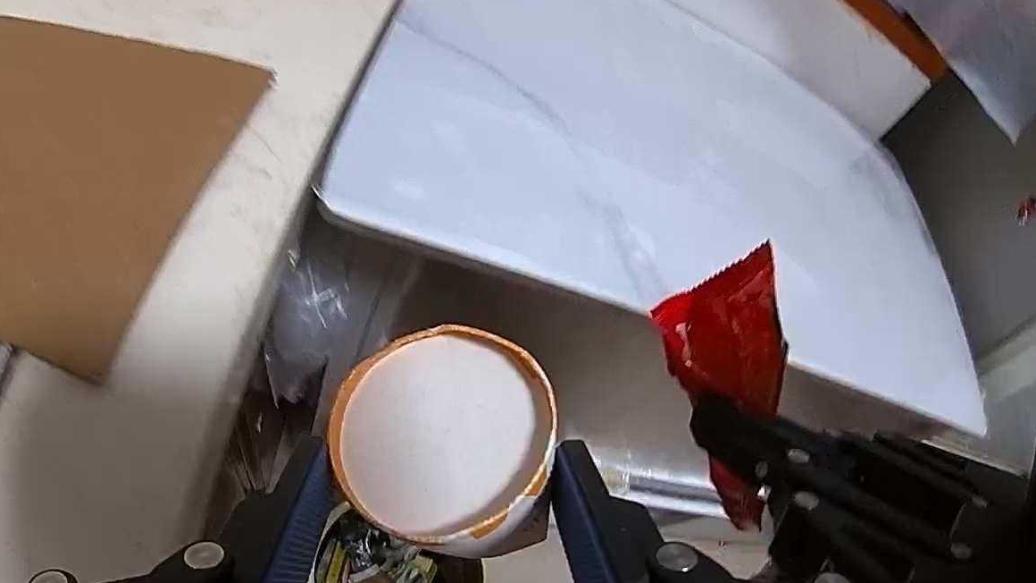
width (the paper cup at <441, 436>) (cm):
5
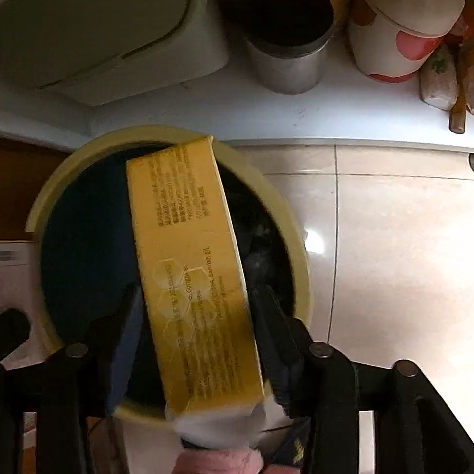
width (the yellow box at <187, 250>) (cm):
4
